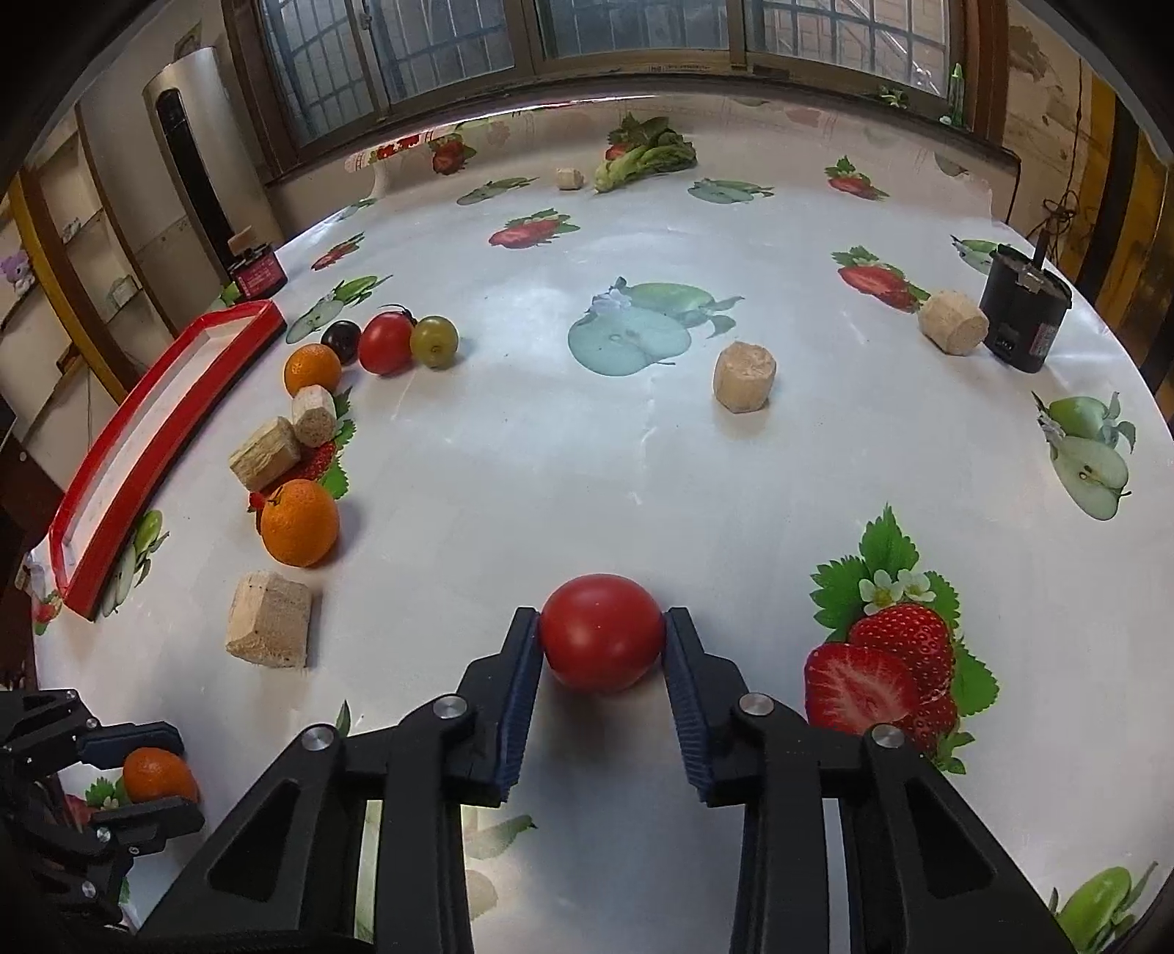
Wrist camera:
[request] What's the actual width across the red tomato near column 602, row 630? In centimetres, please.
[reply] About 3.2 cm.
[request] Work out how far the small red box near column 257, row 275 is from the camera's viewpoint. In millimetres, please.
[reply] 342 mm, roughly.
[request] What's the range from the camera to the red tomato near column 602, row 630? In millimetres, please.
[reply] Maybe 107 mm.
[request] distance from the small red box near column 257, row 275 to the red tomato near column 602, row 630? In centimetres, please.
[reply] Around 52.7 cm.
